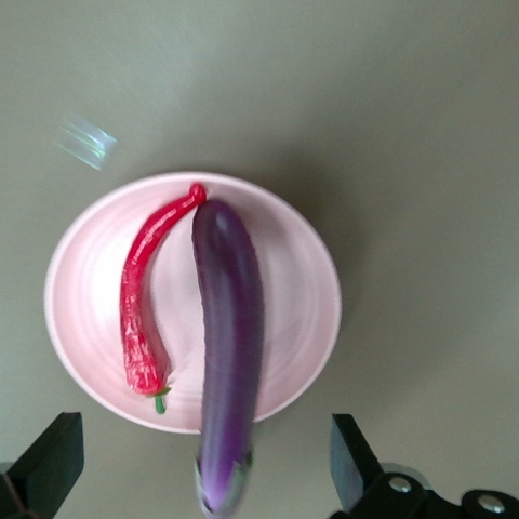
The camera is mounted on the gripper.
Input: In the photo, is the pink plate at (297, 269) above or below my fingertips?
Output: above
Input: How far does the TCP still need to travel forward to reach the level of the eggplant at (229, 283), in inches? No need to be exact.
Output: about 3 inches
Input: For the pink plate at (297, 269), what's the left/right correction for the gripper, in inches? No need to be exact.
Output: right 2 inches
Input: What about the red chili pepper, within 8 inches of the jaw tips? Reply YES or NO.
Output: YES
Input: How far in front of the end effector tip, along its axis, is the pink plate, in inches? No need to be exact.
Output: about 5 inches
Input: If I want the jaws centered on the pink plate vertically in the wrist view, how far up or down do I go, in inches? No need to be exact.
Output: up 2 inches
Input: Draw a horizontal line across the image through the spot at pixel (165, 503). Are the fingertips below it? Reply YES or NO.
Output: NO
